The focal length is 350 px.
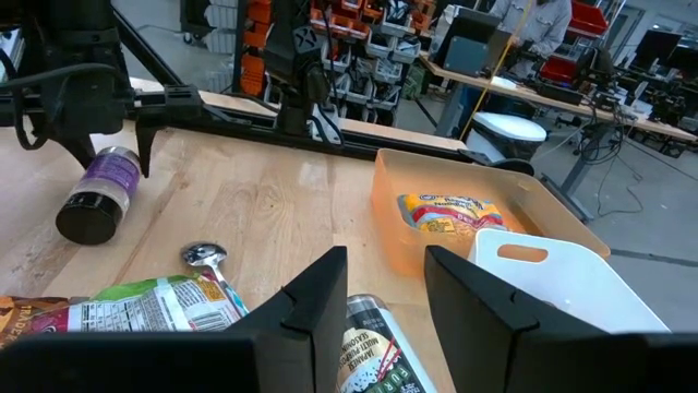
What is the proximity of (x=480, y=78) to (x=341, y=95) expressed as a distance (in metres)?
0.837

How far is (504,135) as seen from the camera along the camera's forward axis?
6.284ft

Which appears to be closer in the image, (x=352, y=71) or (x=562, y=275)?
(x=562, y=275)

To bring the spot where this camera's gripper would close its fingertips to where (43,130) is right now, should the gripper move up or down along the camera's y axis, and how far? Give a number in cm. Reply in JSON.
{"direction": "up", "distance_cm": 8.0}

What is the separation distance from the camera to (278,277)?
1.108 feet

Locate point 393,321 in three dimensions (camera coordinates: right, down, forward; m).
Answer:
(0.031, 0.089, 0.256)

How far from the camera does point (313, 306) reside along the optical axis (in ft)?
0.221

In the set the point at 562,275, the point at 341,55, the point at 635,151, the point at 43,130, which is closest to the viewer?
the point at 43,130

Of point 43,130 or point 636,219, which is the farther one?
point 636,219

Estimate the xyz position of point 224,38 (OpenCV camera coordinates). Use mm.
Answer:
(-860, -1080, 2374)

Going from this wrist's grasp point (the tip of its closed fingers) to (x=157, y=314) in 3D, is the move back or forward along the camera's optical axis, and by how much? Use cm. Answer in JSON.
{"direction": "forward", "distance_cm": 12.4}

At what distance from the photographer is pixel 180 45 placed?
3.291 metres

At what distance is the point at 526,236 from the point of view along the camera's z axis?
0.352 metres

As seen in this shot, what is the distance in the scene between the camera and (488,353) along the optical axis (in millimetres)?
67

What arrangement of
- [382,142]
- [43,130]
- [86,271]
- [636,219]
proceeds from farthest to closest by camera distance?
1. [636,219]
2. [382,142]
3. [43,130]
4. [86,271]

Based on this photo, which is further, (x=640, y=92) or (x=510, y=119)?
(x=640, y=92)

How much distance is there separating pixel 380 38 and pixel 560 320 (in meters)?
2.175

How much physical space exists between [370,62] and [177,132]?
1.755 meters

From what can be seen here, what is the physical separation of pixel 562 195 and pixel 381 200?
2.851 meters

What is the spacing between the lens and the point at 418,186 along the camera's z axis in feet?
1.711

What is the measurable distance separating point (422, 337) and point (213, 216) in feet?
0.828

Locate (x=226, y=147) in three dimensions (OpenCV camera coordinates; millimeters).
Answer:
(-187, -76, 528)

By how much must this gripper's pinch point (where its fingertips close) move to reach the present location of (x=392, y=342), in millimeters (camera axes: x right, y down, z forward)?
(17, 78, 127)

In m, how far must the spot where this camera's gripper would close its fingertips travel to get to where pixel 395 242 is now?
0.265

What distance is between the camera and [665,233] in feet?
8.904

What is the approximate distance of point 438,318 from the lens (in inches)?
3.63

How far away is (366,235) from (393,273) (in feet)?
0.210
